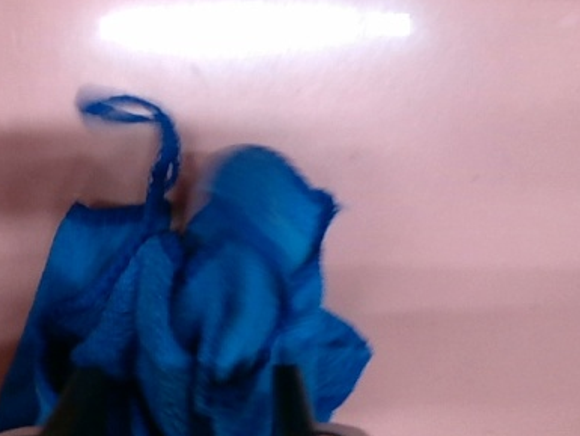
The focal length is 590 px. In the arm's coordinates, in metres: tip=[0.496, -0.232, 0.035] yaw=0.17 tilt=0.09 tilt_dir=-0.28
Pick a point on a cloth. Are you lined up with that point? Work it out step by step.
Cloth: at (189, 316)
Where the gripper would land: (186, 395)
Offset right in the picture ≈ 0.001 m
Offset up in the picture ≈ 0.027 m
Picture right, in the arm's axes = (cos(yaw), sin(yaw)) = (cos(0.17), sin(0.17)) = (0.986, 0.169)
Picture up, in the arm's axes = (-sin(yaw), cos(yaw)) = (-0.169, 0.986)
Move = offset right × picture right + offset up × picture up = 0.001 × (0.986, 0.169) + 0.027 × (-0.169, 0.986) = (-0.004, 0.027) m
New position = tip + move = (0.496, -0.232) + (-0.004, 0.027) = (0.492, -0.205) m
Length of the move = √((-0.004)² + 0.027²) = 0.027 m
Lined up (within 0.02 m)? 0.027 ≥ 0.02, so no
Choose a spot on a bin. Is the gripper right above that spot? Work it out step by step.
Bin: at (448, 11)
Where the gripper would land: (186, 395)
Offset right in the picture ≈ 0.086 m
Offset up in the picture ≈ 0.109 m
Picture right, in the arm's axes = (cos(yaw), sin(yaw)) = (cos(0.17), sin(0.17)) = (0.986, 0.169)
Picture up, in the arm's axes = (-sin(yaw), cos(yaw)) = (-0.169, 0.986)
Move = offset right × picture right + offset up × picture up = 0.086 × (0.986, 0.169) + 0.109 × (-0.169, 0.986) = (0.066, 0.122) m
New position = tip + move = (0.496, -0.232) + (0.066, 0.122) = (0.562, -0.110) m
Length of the move = √(0.066² + 0.122²) = 0.139 m
Lined up (within 0.02 m)? 0.139 ≥ 0.02, so no
